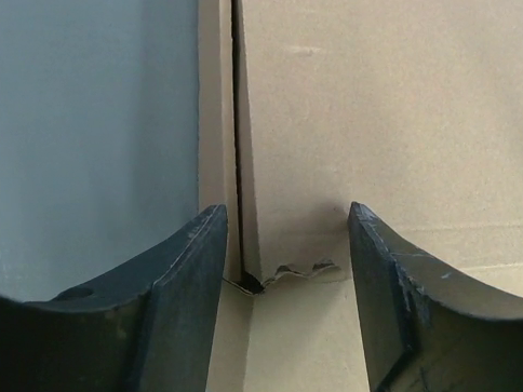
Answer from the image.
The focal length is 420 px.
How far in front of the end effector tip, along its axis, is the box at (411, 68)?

0.069 metres from the fingertips.

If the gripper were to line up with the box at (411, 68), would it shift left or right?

From what I can see, right.

